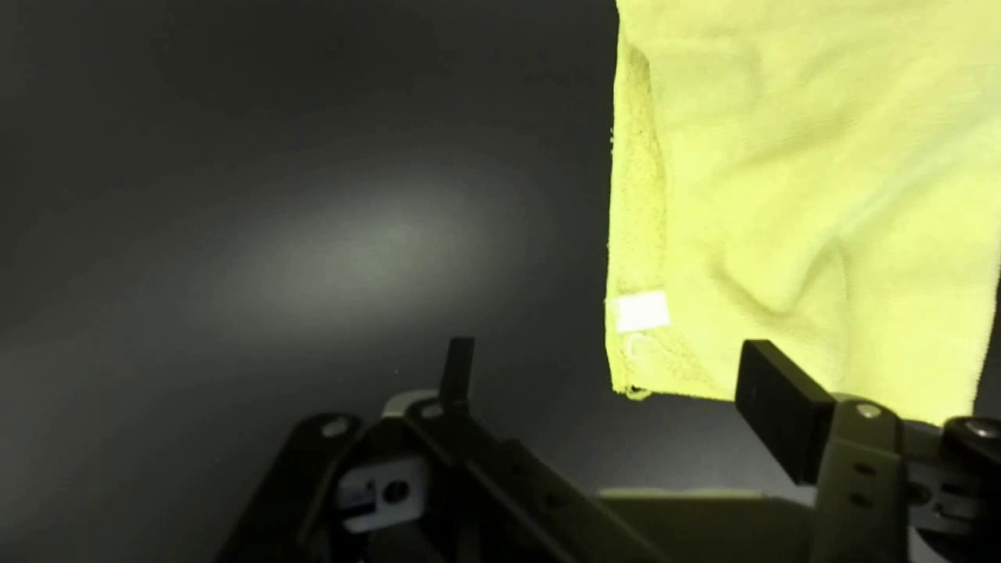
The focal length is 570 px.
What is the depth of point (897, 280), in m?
0.253
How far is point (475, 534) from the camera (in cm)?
10.0
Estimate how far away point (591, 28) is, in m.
0.291
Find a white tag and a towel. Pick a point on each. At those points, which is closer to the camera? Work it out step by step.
White tag: pixel (642, 312), depth ≈ 30.4 cm
Towel: pixel (861, 156), depth ≈ 24.9 cm
Depths: 24.9 < 30.4
Answer: towel
